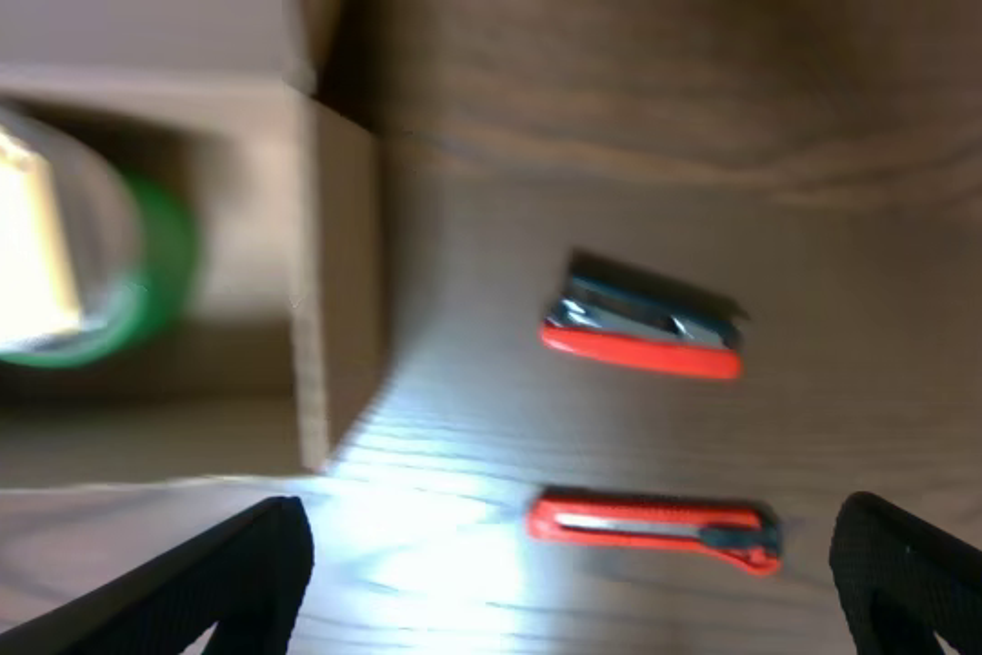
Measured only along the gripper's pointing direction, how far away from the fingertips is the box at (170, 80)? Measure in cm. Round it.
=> Measured along the approach axis, the fingertips are short of the box at (170, 80) by 13 centimetres.
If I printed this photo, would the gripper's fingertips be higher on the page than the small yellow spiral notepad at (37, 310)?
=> No.
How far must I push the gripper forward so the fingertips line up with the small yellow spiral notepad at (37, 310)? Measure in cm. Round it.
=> Measured along the approach axis, the fingertips are short of the small yellow spiral notepad at (37, 310) by 11 centimetres.
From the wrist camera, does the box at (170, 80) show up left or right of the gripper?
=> Horizontally, the box at (170, 80) is offset from the gripper to the left.
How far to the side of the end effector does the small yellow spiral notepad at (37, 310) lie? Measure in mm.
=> The off-center distance of the small yellow spiral notepad at (37, 310) from the gripper centerline is 181 millimetres left.
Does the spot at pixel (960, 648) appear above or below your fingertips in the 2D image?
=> The spot at pixel (960, 648) appears below the fingertips in the 2D image.
